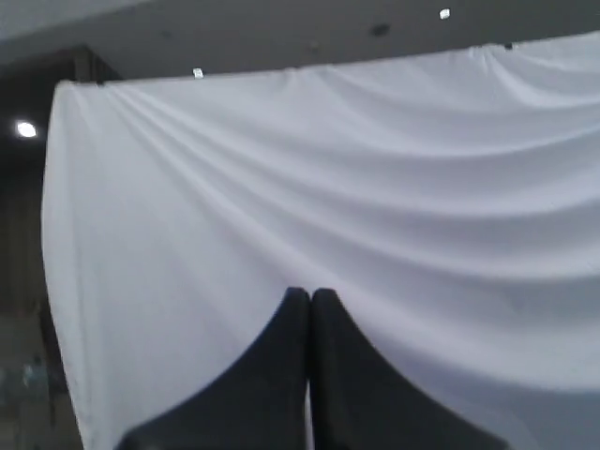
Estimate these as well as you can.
Query: Find the distance between the white curtain at column 376, row 187 and the camera. Report lengths in cm.
Result: 113
Query: What's the distance to pixel column 355, row 37 from the camera position? Report lengths in cm.
Result: 271
Query: quick q: pixel column 541, row 359 under 200 centimetres from the cam?
Result: Yep
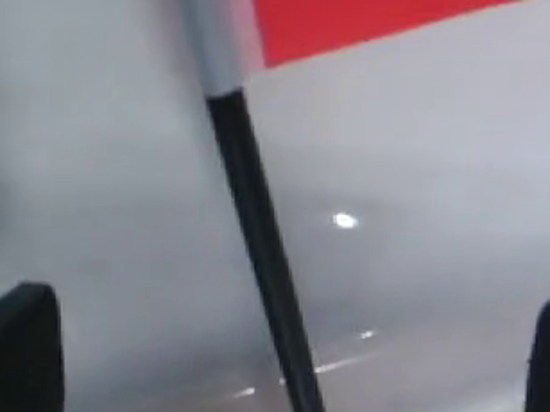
Query: Find the distance between pixel column 389, row 131 and the camera. Report lengths in cm.
Result: 15
Query: What's the distance to pixel column 353, row 115 from the camera position? Report lengths in cm.
Result: 14
Query: quick q: pixel column 473, row 162 under 10 centimetres from the cam?
Result: Nope
